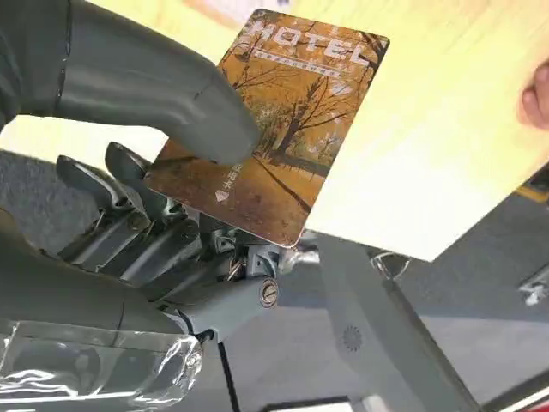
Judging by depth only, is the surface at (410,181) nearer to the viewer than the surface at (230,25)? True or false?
false
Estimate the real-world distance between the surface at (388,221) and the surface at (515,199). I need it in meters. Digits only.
1.973
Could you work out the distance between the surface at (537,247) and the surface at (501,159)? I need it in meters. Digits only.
2.582
